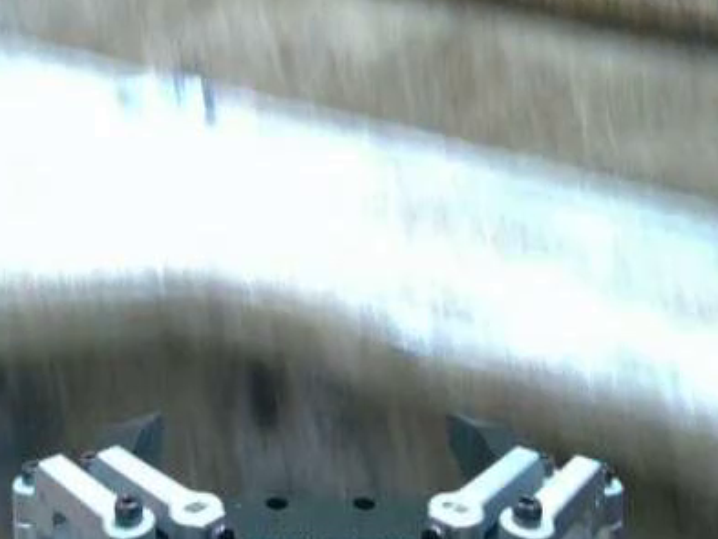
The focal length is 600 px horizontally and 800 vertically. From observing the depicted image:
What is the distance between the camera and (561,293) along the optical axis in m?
0.46

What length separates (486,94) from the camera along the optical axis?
27.69 inches

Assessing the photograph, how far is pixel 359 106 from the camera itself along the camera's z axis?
71.9 cm

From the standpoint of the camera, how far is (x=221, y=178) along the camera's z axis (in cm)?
51.6

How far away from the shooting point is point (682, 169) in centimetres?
70.4

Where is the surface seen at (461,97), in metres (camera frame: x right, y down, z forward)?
(0.115, -0.150, 0.707)

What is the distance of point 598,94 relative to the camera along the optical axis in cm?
69.2

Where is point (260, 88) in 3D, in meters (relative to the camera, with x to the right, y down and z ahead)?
(-0.124, -0.168, 0.721)

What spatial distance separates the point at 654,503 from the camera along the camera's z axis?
36.7 centimetres

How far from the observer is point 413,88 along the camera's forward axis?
0.71m

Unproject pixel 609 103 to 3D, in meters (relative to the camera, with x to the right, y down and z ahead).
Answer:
(0.272, -0.138, 0.693)

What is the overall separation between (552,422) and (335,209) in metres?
0.23

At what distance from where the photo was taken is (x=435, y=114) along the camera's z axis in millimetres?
715
